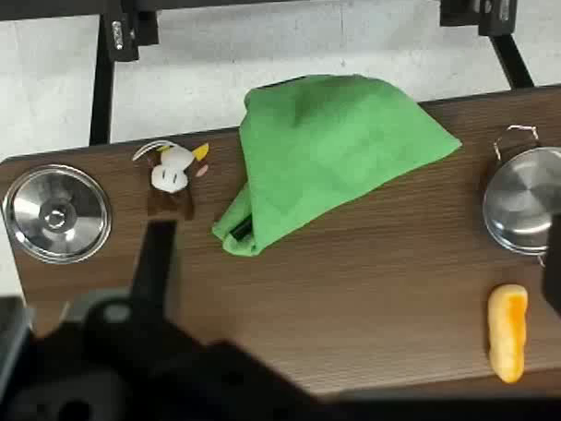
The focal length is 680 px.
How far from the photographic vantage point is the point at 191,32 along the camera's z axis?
1.31m

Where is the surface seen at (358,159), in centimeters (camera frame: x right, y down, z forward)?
(6.5, -4.3, 57.0)

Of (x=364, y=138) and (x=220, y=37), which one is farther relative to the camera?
(x=220, y=37)

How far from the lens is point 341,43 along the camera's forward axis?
1304mm

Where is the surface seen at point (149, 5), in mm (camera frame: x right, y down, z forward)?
(-100, -157, 506)

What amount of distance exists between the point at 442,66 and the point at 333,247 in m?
0.78

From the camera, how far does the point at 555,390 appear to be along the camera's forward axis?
70.4cm

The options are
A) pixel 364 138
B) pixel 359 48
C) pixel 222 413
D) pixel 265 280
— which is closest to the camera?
pixel 222 413

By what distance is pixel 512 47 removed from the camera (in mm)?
1032

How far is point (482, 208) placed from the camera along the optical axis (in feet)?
2.01

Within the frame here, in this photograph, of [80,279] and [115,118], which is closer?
[80,279]

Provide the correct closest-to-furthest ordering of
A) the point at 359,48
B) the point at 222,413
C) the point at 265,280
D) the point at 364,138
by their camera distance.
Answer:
the point at 222,413
the point at 364,138
the point at 265,280
the point at 359,48

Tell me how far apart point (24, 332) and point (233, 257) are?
52.8 centimetres

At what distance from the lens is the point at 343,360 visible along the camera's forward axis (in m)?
0.68

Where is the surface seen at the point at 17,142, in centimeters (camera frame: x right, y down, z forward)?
(-55.1, -14.2, 139.2)

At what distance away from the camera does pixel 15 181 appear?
0.61 metres

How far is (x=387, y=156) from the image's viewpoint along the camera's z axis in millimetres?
569

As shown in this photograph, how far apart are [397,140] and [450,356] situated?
0.24 metres

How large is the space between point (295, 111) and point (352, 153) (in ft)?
0.21

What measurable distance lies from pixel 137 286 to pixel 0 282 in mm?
1508

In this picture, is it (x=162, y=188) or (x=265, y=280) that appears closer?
(x=162, y=188)

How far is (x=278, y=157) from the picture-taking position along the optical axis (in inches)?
22.77

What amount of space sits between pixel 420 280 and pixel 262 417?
0.58 metres
